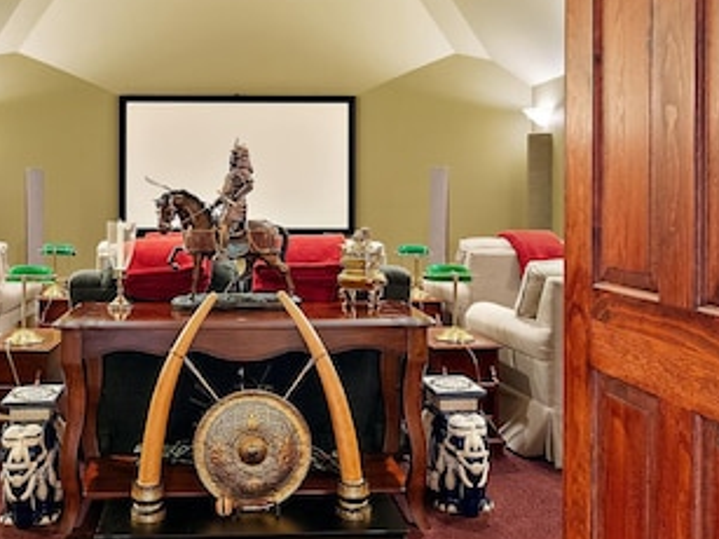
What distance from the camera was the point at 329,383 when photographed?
264cm

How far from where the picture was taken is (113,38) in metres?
6.96

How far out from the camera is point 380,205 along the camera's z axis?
25.8 ft

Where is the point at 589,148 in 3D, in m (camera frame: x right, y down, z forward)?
(0.49, -0.27, 1.81)

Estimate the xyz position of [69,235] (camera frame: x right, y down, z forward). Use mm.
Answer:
(-2763, -316, 7366)

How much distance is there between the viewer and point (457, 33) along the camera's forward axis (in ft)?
23.9

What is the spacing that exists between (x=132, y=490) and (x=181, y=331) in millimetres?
576

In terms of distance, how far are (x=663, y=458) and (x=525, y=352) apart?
7.59ft

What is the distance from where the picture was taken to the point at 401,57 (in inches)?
298

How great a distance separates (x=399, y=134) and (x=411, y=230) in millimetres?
936

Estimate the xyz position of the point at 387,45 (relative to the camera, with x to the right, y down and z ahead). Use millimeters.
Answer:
(248, -2081, 7441)

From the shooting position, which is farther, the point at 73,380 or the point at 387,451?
the point at 387,451

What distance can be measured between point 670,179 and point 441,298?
3363 mm

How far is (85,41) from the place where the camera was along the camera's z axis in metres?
6.94

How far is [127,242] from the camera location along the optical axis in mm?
3636

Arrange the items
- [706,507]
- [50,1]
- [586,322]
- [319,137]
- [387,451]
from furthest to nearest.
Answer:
1. [319,137]
2. [50,1]
3. [387,451]
4. [586,322]
5. [706,507]

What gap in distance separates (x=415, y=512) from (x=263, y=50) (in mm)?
5297

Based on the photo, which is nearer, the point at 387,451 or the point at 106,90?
the point at 387,451

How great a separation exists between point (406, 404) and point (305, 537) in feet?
1.90

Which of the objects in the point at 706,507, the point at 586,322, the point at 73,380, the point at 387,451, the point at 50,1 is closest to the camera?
the point at 706,507

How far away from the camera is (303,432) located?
8.84ft

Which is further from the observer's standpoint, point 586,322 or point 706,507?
point 586,322

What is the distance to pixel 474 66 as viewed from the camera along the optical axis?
303 inches
